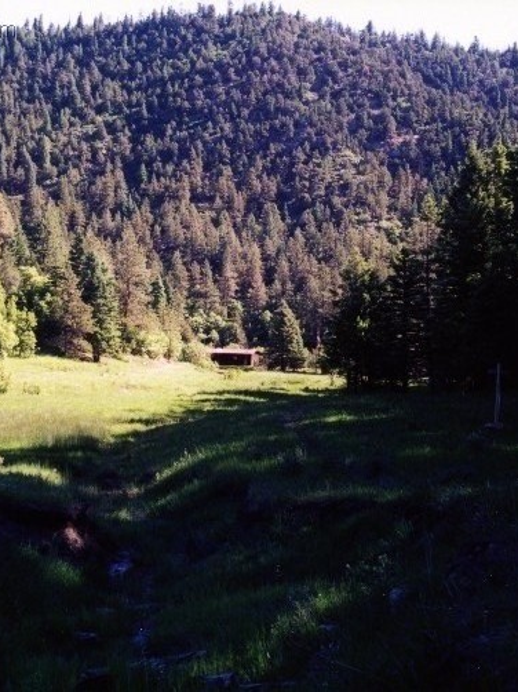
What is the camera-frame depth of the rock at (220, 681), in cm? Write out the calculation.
Edge pixels: (202, 682), (237, 679)
True size across the line of sight: about 30.5 cm
Size in pixels = sqrt((237 - 202)^2 + (682 - 679)^2) = 35 px
Focal length: about 650 px
Distance from the camera = focal length * true size / size in pixels = 650 * 30.5 / 35 = 566.4 cm
